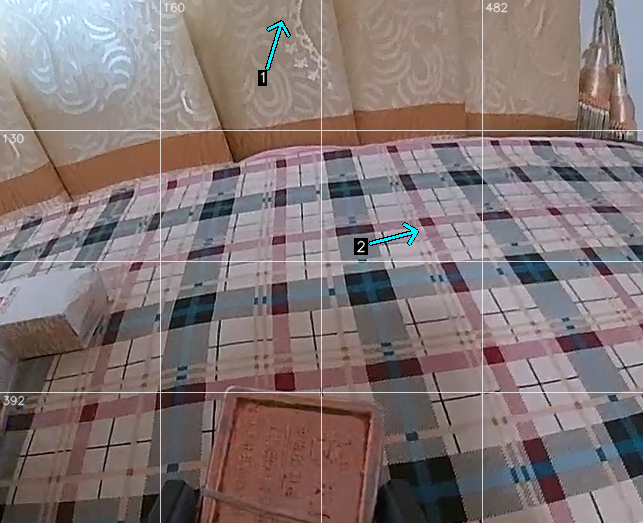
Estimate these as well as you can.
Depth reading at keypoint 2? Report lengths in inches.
Roughly 10.4 inches.
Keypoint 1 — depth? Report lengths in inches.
Approximately 12.8 inches.
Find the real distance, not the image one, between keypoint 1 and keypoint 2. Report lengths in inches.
They're about 7.4 inches apart.
